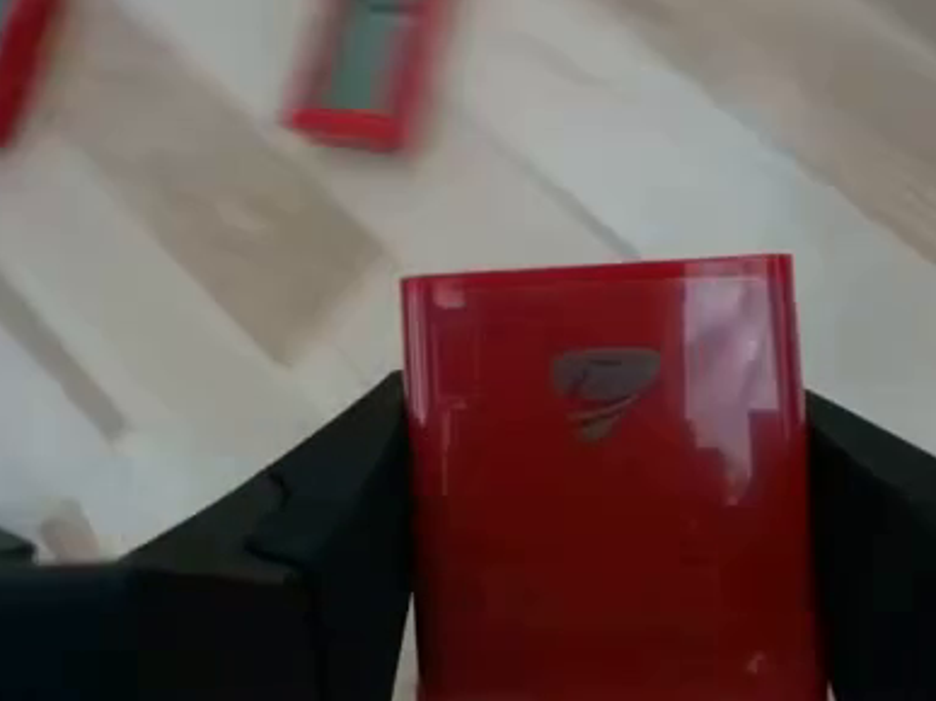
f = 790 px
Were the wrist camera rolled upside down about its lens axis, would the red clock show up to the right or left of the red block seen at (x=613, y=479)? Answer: right
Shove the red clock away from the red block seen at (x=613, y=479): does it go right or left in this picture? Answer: left
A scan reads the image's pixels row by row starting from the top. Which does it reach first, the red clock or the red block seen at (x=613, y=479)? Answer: the red clock
